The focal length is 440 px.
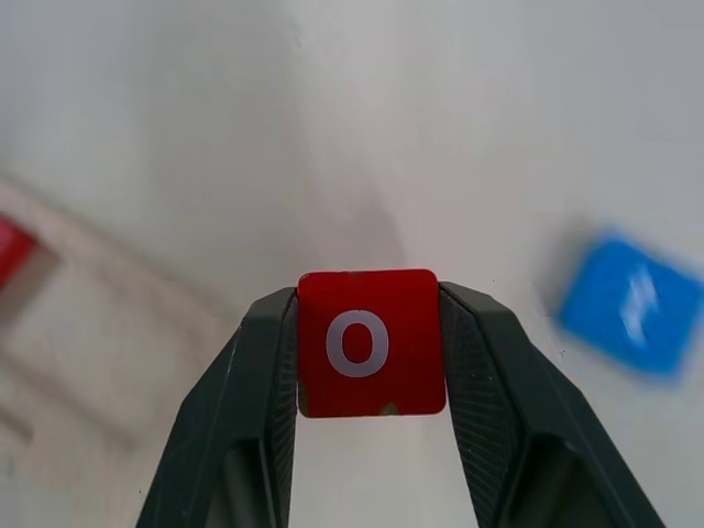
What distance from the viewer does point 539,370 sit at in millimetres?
65

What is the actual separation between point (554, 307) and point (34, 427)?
0.167 meters

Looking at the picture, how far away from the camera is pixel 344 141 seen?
0.155 m

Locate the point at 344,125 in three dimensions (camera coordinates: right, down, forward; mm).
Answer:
(0, -50, 157)

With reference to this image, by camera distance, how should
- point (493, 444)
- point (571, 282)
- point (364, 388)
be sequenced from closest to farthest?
point (493, 444), point (364, 388), point (571, 282)

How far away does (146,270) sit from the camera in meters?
0.145

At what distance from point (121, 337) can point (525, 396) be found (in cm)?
12.7

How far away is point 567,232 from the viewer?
13.9 cm

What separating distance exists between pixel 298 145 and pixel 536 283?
0.093 meters

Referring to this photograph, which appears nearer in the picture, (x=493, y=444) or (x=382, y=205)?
(x=493, y=444)

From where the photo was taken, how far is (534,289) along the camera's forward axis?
134 mm

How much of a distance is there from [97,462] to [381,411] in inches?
3.79

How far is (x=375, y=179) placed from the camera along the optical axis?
0.494 feet

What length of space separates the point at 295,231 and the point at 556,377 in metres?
0.100

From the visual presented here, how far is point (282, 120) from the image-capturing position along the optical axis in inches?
6.29

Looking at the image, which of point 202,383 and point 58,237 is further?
point 58,237

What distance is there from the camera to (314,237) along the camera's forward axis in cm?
14.5

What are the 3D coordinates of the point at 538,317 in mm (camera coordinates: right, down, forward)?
(59, 16, 132)

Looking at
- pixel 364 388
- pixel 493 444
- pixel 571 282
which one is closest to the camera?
pixel 493 444

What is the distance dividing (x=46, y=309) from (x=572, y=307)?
0.167 metres

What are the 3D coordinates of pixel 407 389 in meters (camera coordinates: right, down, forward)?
(0.013, 0.027, 0.093)

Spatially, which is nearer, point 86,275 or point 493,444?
point 493,444

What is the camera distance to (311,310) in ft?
0.316
